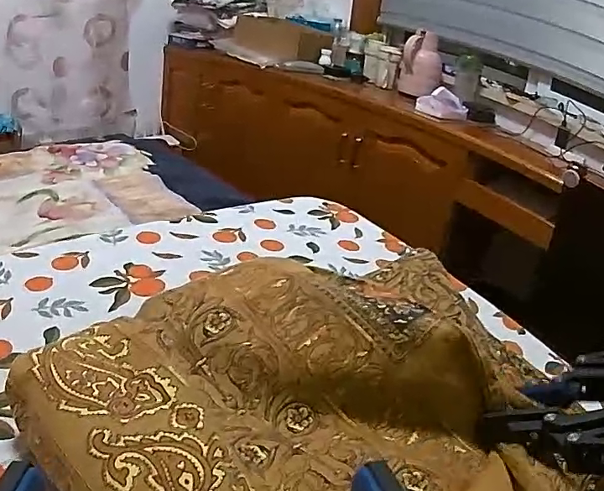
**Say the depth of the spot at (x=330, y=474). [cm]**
Roughly 22.6 cm

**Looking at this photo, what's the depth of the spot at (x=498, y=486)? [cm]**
Roughly 23.1 cm

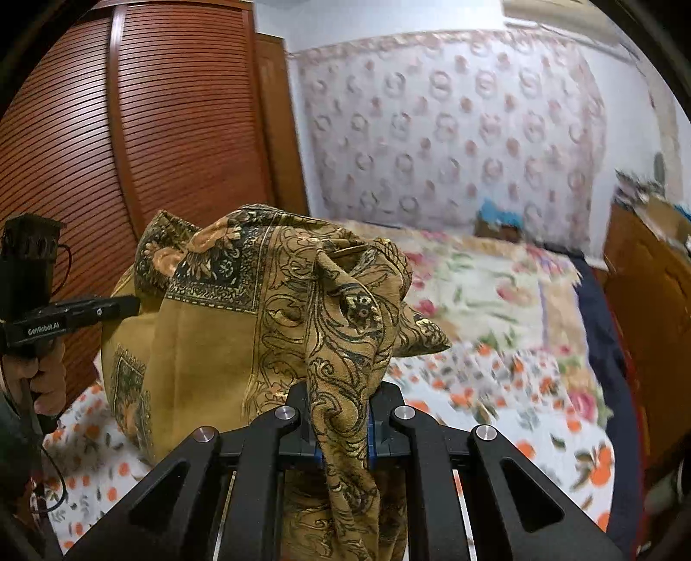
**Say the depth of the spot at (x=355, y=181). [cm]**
Roughly 201.0 cm

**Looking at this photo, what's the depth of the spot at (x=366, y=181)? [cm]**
Roughly 196.3 cm

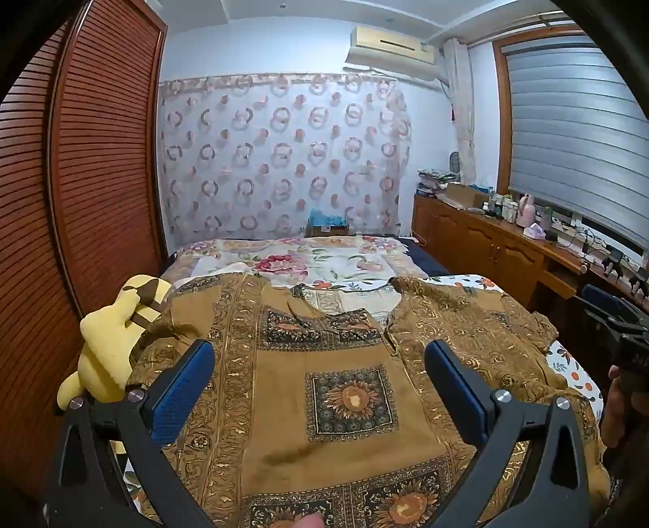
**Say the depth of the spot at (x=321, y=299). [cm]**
Roughly 42.7 cm

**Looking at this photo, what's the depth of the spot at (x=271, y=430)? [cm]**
Roughly 19.6 cm

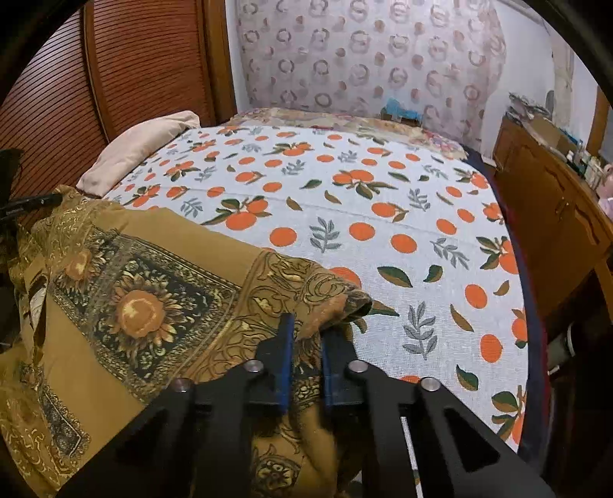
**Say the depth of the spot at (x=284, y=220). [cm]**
Roughly 20.0 cm

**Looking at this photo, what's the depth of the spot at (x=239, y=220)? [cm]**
Roughly 20.4 cm

